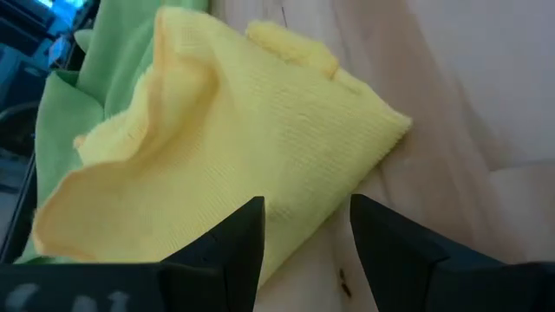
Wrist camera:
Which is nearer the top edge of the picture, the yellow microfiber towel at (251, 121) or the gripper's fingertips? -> the yellow microfiber towel at (251, 121)
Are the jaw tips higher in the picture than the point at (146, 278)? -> yes
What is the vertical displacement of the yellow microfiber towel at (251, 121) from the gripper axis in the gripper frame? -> up by 29mm
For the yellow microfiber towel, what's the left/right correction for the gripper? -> left by 22mm
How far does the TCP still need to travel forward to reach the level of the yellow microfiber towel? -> 23mm
